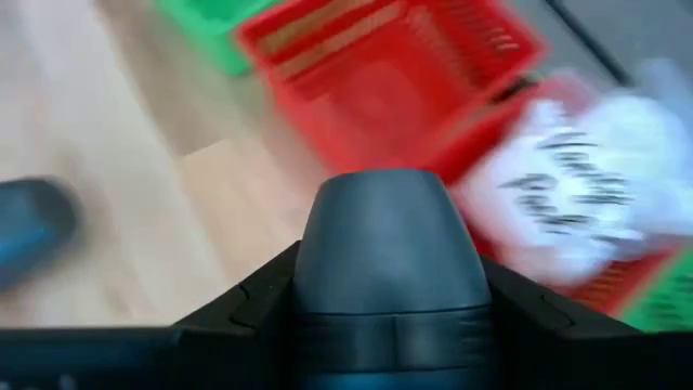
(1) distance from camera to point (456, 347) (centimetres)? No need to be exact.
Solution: 6 cm
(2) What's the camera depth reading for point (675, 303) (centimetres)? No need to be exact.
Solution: 18 cm
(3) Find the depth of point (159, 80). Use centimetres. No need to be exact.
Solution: 24 cm
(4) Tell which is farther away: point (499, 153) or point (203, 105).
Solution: Point (203, 105)
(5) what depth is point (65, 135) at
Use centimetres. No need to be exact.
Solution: 21 cm
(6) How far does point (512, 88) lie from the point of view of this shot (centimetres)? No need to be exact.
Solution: 20 cm
